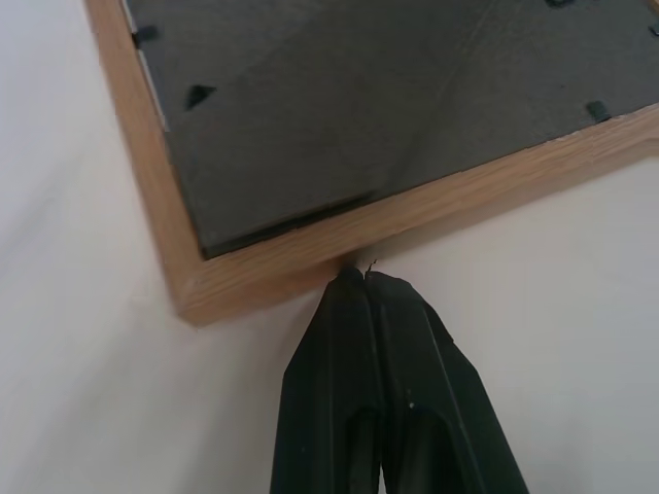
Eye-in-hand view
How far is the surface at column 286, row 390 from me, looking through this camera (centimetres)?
6.4 centimetres.

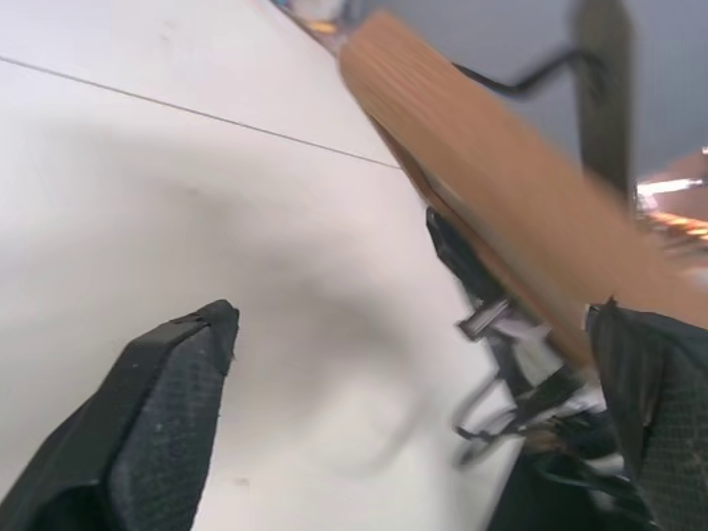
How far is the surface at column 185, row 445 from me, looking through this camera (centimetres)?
7.6 centimetres.

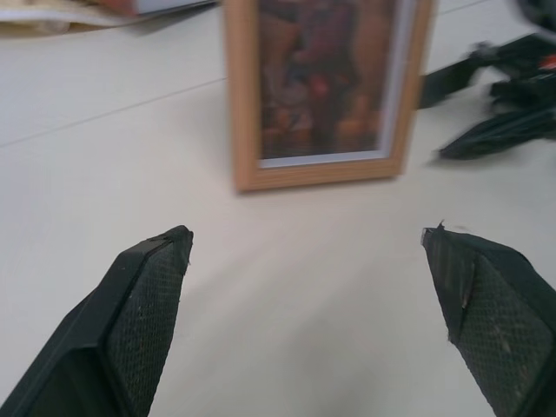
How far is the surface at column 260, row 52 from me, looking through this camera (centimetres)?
18.1 centimetres.

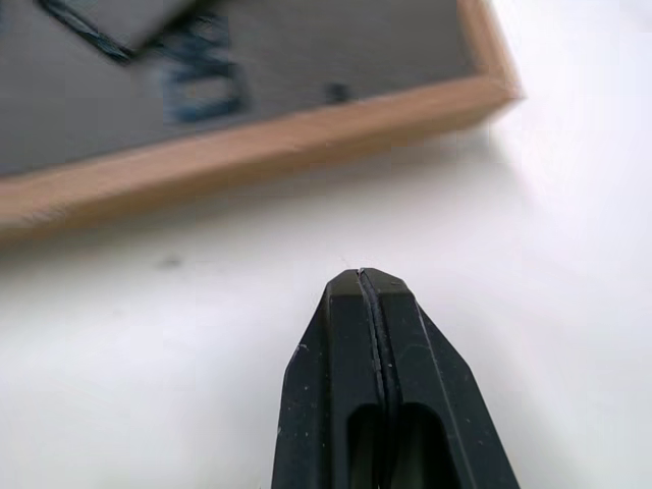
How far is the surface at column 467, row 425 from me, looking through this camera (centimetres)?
5.6 centimetres.

